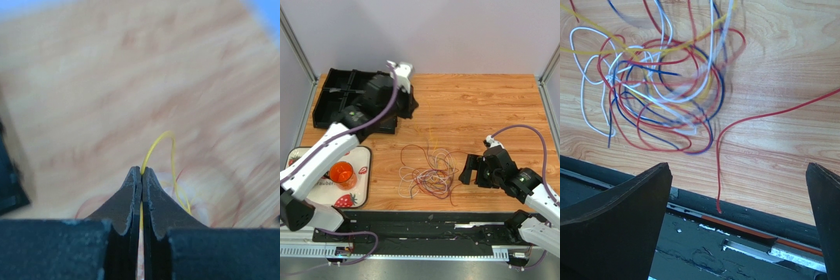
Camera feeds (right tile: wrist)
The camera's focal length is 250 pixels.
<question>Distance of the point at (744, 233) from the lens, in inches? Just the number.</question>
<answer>11.0</answer>
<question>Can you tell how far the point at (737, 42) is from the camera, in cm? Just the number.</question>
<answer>21.9</answer>
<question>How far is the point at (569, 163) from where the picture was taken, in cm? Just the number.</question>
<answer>41.6</answer>
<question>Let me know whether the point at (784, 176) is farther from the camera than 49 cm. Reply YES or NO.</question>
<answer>NO</answer>
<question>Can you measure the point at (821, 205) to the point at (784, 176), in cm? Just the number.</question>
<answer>11.9</answer>
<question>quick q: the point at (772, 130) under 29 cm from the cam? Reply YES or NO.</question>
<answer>YES</answer>
